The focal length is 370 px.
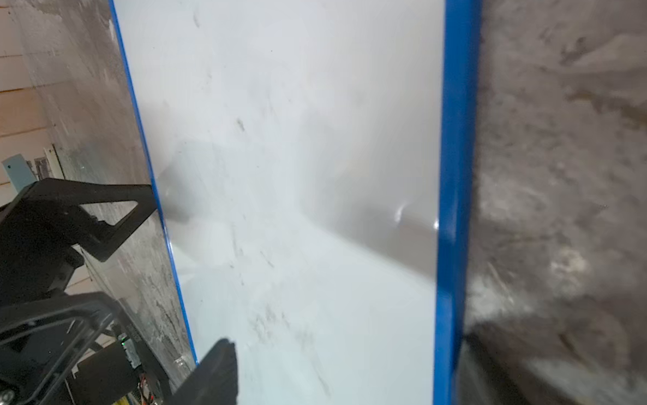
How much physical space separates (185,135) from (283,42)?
0.319 ft

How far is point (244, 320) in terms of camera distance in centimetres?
21.2

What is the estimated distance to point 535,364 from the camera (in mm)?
89

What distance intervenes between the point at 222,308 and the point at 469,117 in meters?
0.197

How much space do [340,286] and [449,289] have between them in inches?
1.78

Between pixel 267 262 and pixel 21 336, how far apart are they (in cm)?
12.6

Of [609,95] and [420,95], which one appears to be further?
[420,95]

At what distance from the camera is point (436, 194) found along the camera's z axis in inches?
3.57

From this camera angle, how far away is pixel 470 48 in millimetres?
70

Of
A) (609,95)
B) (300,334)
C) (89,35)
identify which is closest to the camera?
(609,95)

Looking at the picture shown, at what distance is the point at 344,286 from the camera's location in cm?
13.2

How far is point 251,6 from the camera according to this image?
11.2 centimetres

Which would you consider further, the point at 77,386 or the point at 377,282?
the point at 77,386

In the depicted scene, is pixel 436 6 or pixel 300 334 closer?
pixel 436 6

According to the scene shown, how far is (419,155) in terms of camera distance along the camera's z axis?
0.295ft

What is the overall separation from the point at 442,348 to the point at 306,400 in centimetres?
10.0

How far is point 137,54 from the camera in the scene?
0.198 meters

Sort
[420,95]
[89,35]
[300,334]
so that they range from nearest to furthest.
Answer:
[420,95]
[300,334]
[89,35]

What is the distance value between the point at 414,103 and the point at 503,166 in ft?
0.080

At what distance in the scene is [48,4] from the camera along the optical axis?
0.328 metres

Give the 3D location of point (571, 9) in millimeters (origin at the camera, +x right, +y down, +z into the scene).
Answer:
(43, -31, 56)

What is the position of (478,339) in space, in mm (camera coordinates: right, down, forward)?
(40, 32, 97)

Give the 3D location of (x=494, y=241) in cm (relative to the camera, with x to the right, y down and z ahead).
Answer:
(4.0, 0.8, 8.5)
